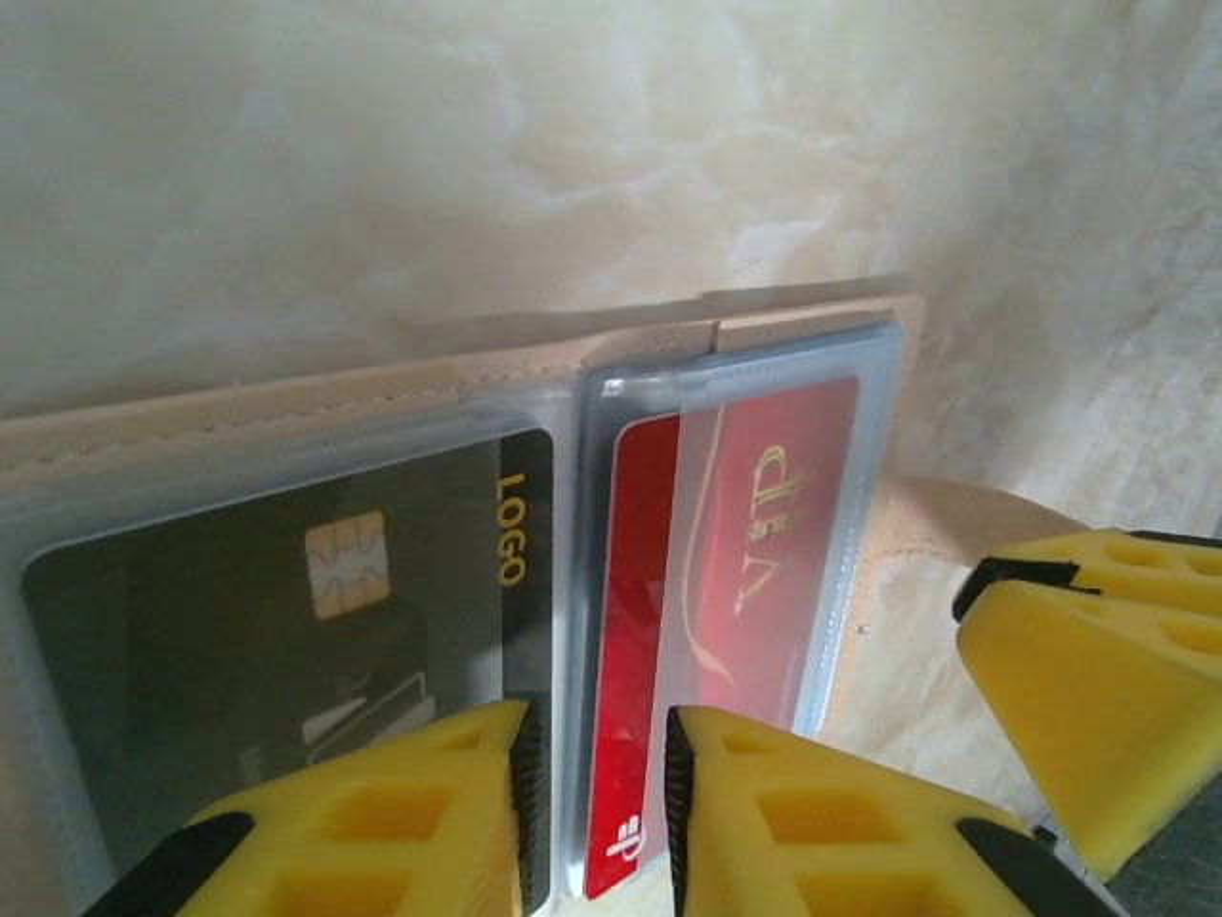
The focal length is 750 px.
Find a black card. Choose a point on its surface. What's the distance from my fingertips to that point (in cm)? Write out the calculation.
Where the fingertips would meet: at (604, 739), depth: about 9.4 cm
Black card: at (235, 644), depth: about 7.5 cm
Forward = object depth - fingertip depth = 7.5 - 9.4 = -1.9 cm
Right of the fingertips: about -3.7 cm
Down from the fingertips: about -1.6 cm
Total distance = sqrt(forward^2 + right^2 + down^2) = sqrt((-1.9)^2 + (-3.7)^2 + (-1.6)^2) = 4.5 cm
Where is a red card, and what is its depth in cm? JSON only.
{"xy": [728, 491], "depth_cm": 11.4}
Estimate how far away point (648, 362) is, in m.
0.11
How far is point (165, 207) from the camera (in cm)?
6.5
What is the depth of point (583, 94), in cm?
8.7
